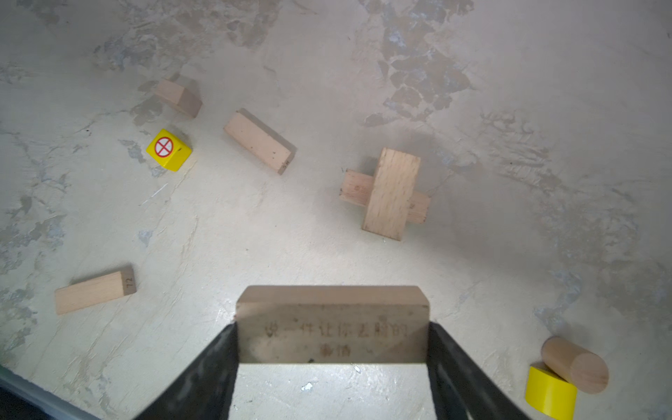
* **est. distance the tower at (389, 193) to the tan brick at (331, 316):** 10.2 cm
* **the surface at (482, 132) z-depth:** 24.4 cm
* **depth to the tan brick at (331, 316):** 9.0 cm
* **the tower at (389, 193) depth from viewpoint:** 17.0 cm
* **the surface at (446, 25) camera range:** 25.8 cm
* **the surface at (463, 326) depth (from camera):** 22.7 cm
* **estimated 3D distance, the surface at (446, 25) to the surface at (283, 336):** 32.0 cm
